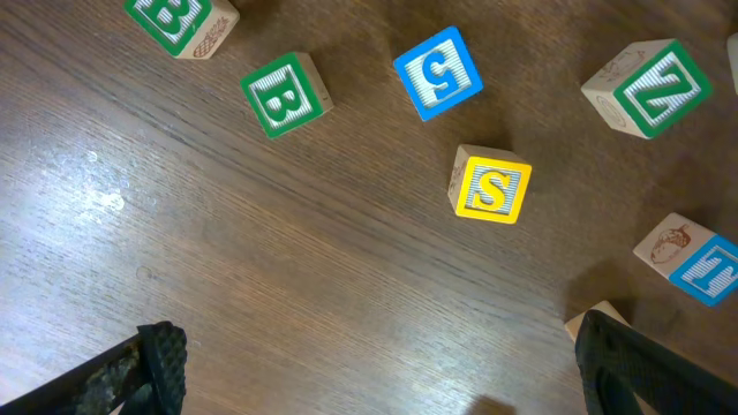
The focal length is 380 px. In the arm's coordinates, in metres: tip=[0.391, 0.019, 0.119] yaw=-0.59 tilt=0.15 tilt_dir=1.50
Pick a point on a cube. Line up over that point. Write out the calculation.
Cube: pixel (649, 87)
Where the gripper would land: (384, 196)
Error right in the image ≈ 0.112 m
Error up in the image ≈ 0.062 m
Image right, in the arm's axes = (cos(yaw), sin(yaw)) = (cos(-0.59), sin(-0.59)) = (0.831, -0.556)
Image up, in the arm's axes = (-sin(yaw), cos(yaw)) = (0.556, 0.831)
Move = error right · image right + error up · image up = 0.112 · (0.831, -0.556) + 0.062 · (0.556, 0.831) = (0.128, -0.011) m
New position = tip + move = (0.391, 0.019) + (0.128, -0.011) = (0.519, 0.008) m
Length of the move = √(0.128² + (-0.011)²) = 0.128 m
Lined up to begin with (within 0.02 m)? 0.128 ≥ 0.02, so no
